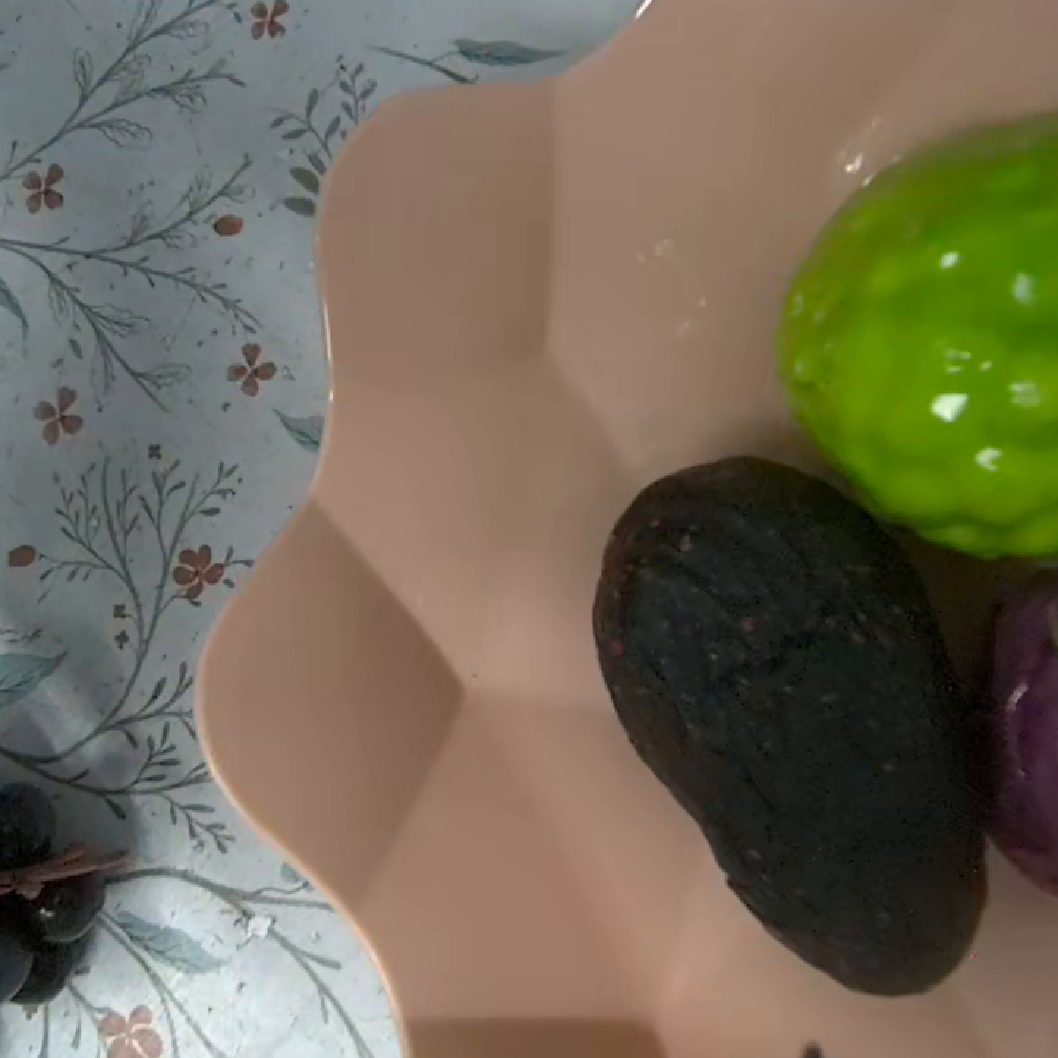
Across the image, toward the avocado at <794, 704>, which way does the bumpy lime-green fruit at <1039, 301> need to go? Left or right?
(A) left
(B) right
A
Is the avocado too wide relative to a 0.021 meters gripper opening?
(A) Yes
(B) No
A
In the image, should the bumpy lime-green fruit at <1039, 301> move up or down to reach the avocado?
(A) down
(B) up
A
